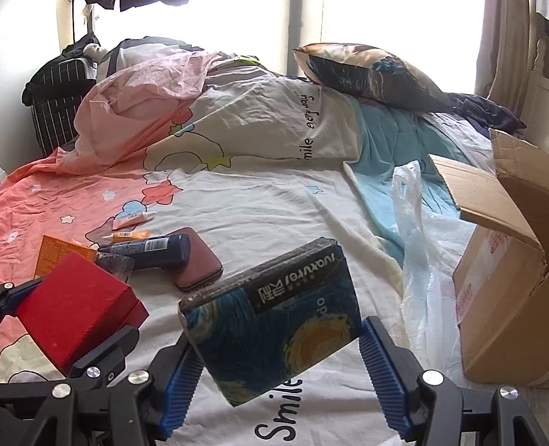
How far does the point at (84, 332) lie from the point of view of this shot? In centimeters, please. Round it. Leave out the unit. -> 12
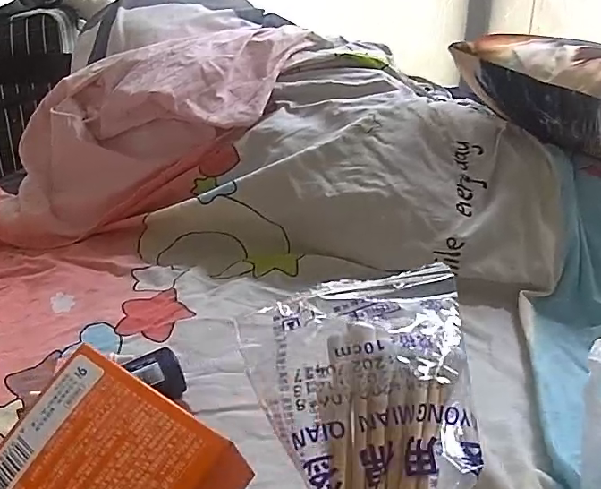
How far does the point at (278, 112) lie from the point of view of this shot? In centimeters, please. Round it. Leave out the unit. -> 67
